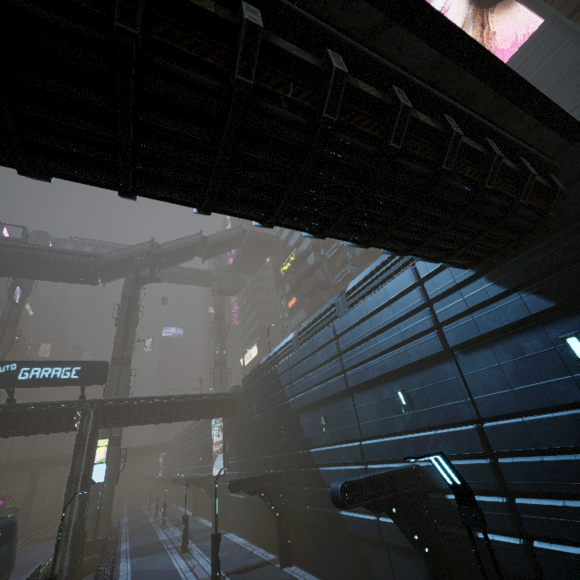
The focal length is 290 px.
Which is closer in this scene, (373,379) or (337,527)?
(373,379)

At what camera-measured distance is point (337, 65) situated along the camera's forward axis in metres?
4.18

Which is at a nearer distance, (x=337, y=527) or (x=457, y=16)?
(x=337, y=527)

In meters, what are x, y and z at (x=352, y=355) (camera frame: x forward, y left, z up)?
(14.55, -3.16, -3.30)

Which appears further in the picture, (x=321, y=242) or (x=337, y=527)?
(x=321, y=242)

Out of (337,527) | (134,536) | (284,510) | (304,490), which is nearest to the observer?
(337,527)

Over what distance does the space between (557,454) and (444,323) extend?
4432mm

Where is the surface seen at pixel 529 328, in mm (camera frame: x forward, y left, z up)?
(8203, -6780, -1089)

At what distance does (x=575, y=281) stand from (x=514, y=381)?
10.4 feet

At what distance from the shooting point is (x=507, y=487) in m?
8.15

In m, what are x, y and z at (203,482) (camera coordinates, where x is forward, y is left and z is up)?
(32.34, 9.65, -21.48)

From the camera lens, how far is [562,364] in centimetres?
749

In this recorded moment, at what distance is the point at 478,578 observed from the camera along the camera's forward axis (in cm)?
869

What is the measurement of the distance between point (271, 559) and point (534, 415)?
19.9 metres

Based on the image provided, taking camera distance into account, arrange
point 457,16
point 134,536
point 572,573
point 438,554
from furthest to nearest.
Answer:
point 457,16 > point 134,536 > point 438,554 > point 572,573

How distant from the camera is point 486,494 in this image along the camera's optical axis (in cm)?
875

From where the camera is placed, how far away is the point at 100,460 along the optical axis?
23938 mm

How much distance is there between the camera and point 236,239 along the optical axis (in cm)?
4941

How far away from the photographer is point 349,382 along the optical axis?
14.6 m

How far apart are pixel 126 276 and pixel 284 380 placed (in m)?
32.6

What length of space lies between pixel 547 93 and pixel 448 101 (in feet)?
63.6

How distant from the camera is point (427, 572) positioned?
9.17 m

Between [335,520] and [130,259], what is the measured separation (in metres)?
37.3
